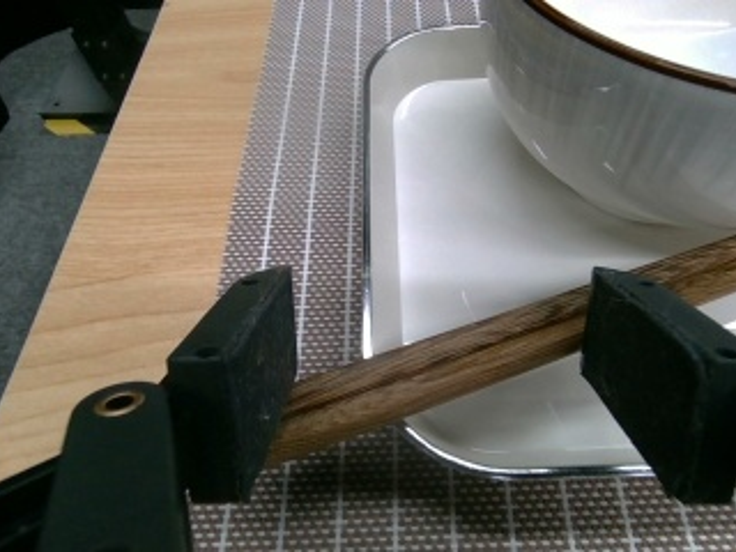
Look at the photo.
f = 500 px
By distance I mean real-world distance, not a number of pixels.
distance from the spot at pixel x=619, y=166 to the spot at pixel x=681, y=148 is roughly 1.3 cm
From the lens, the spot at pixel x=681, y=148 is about 8.7 cm away.
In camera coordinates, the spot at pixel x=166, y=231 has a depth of 15.9 cm.
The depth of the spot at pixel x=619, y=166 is 9.9 cm.
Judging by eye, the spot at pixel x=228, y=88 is 19.3 cm from the camera.
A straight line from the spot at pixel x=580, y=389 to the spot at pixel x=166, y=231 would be 12.8 cm long.
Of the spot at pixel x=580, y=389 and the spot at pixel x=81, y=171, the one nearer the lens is the spot at pixel x=580, y=389.
